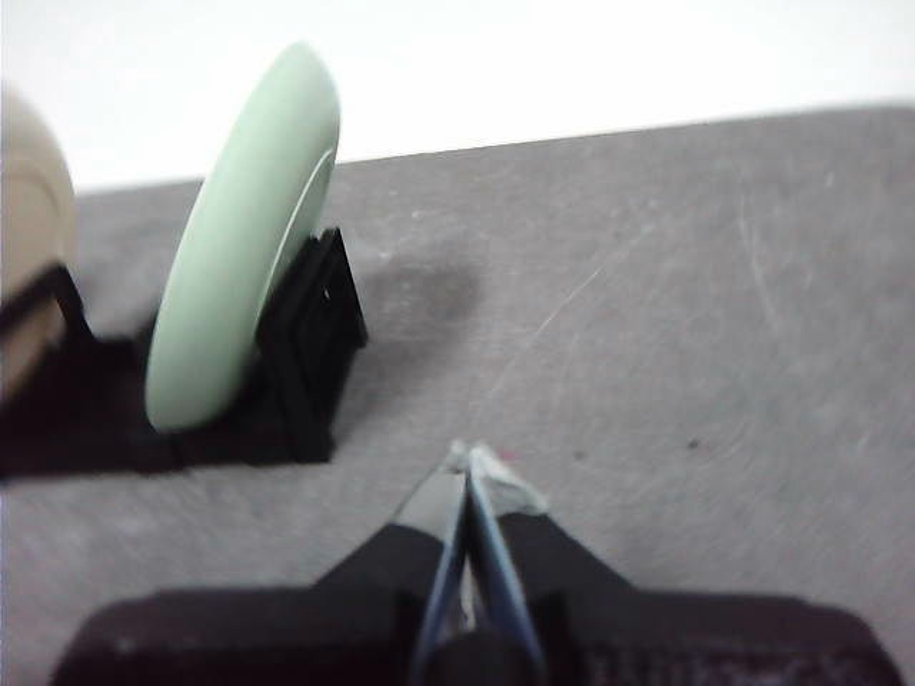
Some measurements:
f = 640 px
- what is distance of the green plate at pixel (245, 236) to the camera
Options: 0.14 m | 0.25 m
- 0.25 m
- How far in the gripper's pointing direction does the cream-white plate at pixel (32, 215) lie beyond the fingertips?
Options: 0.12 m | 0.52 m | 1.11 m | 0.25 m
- 0.25 m
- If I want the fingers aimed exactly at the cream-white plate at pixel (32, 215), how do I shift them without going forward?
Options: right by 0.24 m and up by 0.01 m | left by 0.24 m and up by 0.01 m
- left by 0.24 m and up by 0.01 m
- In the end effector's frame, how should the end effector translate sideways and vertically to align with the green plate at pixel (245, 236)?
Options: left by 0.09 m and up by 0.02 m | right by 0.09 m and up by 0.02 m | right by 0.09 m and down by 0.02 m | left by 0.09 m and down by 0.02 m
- left by 0.09 m and up by 0.02 m
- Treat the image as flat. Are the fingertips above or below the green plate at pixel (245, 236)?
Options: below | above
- below
